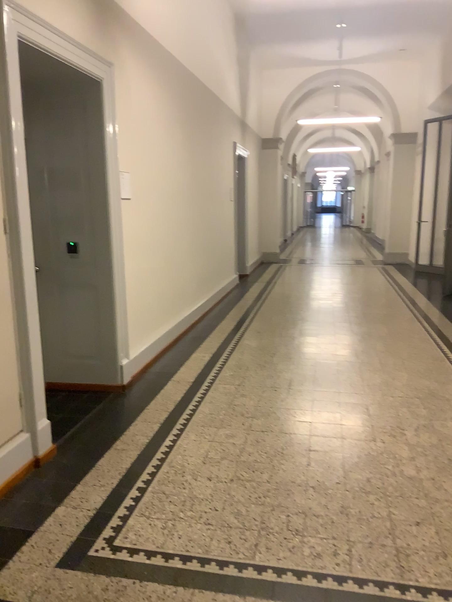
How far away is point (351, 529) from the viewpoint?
7.54ft

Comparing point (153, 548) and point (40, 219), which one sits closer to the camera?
point (153, 548)

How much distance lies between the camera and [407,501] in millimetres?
2514

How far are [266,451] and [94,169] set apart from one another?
2.35m

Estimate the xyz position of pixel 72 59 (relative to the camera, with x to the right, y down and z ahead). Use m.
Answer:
(-0.94, -1.46, 3.10)

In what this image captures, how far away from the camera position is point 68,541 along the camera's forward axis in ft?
7.27

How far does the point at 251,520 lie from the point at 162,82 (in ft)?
13.4

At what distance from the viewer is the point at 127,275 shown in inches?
164

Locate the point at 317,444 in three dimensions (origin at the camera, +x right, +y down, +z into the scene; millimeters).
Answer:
(576, 932, 3104)

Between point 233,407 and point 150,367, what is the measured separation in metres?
1.18

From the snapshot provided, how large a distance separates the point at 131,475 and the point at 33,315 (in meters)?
1.04

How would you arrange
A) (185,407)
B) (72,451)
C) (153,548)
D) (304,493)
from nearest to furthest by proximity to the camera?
(153,548)
(304,493)
(72,451)
(185,407)

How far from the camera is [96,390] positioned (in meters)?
3.99

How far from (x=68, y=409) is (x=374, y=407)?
223 centimetres

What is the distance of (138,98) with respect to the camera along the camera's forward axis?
4.32m

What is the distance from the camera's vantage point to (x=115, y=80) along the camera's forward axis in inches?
150

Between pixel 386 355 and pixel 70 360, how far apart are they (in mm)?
2914

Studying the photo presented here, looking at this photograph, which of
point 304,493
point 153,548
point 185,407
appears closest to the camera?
point 153,548

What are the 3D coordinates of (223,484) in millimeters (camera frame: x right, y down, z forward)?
(-7, 1016, 2670)

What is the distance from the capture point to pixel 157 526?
2.32 m

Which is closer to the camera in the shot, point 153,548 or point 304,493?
point 153,548

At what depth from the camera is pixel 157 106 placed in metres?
4.77
